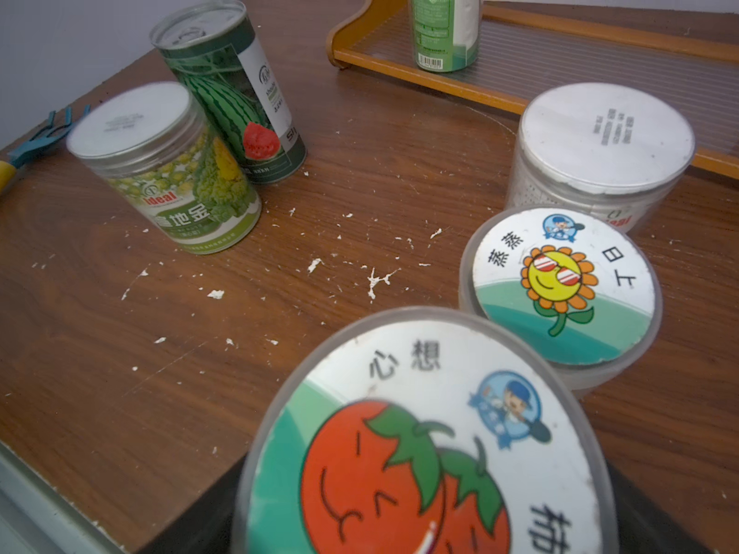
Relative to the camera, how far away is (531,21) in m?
0.392

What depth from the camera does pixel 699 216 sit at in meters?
0.222

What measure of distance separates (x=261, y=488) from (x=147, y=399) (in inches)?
9.15

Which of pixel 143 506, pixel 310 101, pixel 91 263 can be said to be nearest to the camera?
pixel 143 506

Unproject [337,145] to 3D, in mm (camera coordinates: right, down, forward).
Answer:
(-34, -140, 360)

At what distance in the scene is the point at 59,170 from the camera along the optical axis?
43.7 centimetres

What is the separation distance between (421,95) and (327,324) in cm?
29.7

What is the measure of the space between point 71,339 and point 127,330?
0.158ft

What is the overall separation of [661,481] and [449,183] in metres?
0.257

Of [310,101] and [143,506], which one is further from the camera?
[310,101]

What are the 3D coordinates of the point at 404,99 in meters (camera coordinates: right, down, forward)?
(0.047, -0.208, 0.386)

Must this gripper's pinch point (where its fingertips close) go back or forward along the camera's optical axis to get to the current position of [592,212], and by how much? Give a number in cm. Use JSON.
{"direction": "forward", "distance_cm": 5.2}

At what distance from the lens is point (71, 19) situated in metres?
0.528

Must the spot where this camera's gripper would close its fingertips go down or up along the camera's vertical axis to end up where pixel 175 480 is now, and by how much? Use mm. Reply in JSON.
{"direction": "down", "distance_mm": 69}

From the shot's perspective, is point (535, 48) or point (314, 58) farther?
point (314, 58)

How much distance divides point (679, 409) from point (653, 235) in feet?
0.425

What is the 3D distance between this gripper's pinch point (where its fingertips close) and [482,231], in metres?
0.106

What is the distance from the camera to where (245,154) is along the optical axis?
1.026 ft

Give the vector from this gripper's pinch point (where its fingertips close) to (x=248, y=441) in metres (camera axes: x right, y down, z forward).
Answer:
(-0.090, 0.049, 0.119)

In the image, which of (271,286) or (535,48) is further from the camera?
(535,48)

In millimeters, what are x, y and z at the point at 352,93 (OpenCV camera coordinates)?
(-19, -224, 411)

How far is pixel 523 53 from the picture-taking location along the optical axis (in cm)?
37.2

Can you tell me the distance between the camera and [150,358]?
0.862ft

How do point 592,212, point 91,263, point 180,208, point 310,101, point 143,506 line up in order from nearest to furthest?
point 592,212 → point 143,506 → point 180,208 → point 91,263 → point 310,101

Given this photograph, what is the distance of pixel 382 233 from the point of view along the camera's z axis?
286mm

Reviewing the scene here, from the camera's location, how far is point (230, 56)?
257 mm

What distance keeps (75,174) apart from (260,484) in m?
0.513
